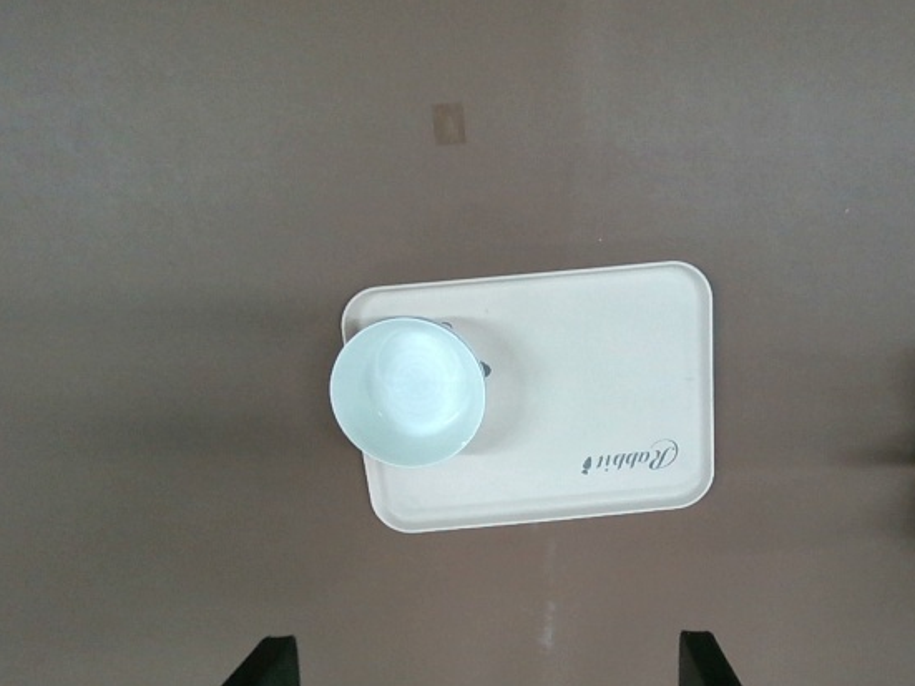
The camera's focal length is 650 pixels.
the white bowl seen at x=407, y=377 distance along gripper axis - 37 centimeters
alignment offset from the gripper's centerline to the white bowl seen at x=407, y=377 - 9 centimeters left / 5 centimeters up
